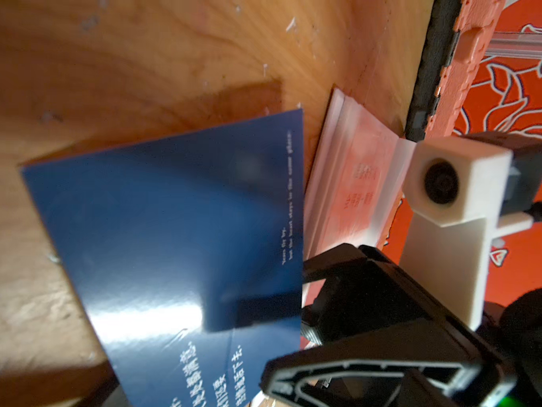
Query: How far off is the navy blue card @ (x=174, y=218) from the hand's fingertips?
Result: 62 mm, roughly.
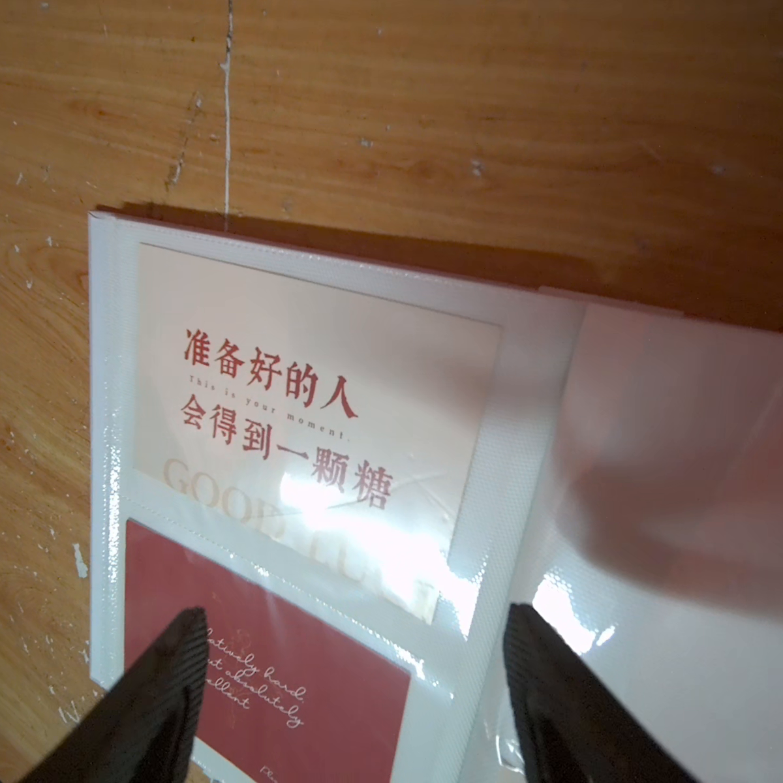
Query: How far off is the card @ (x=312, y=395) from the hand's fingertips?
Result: 77 mm, roughly.
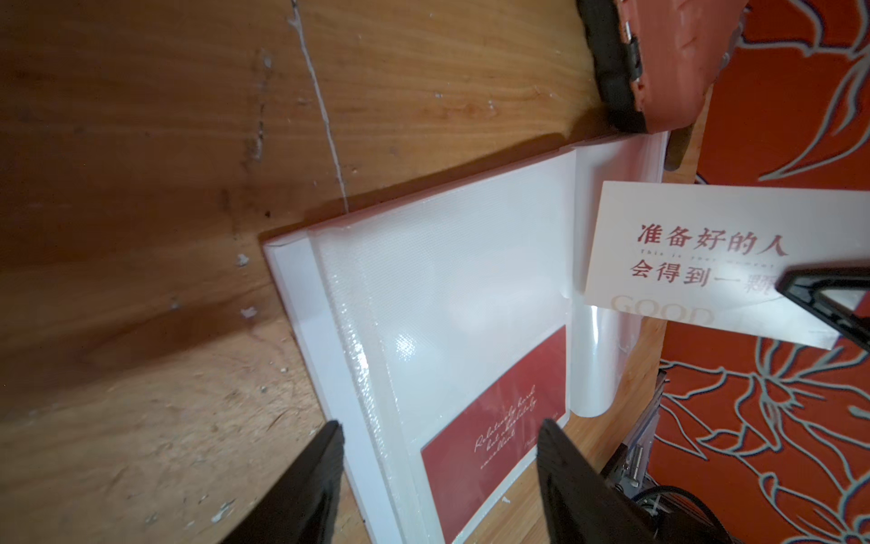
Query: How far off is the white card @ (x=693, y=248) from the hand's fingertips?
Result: 211 mm, roughly.
